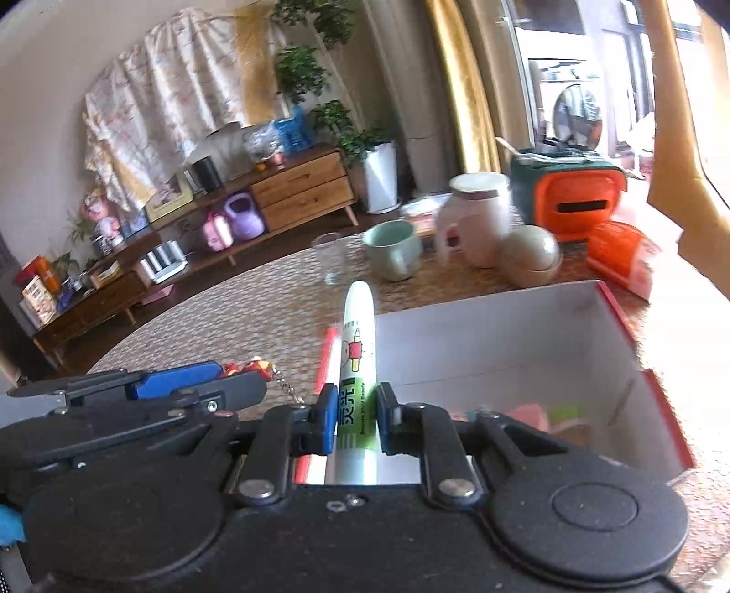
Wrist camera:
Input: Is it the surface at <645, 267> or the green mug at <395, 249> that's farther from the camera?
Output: green mug at <395, 249>
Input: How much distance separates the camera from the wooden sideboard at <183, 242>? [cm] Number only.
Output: 188.4
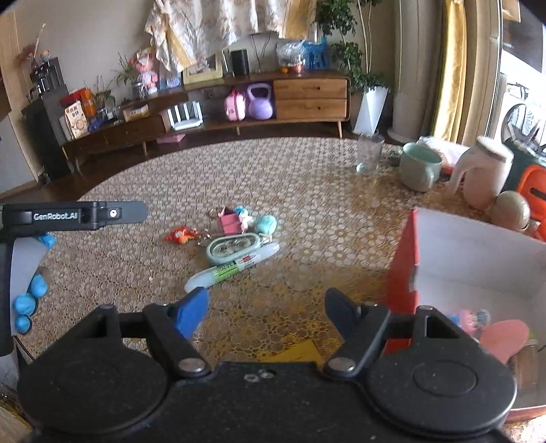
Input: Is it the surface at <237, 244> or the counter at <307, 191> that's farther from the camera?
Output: counter at <307, 191>
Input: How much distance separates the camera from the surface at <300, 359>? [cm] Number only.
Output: 25.0
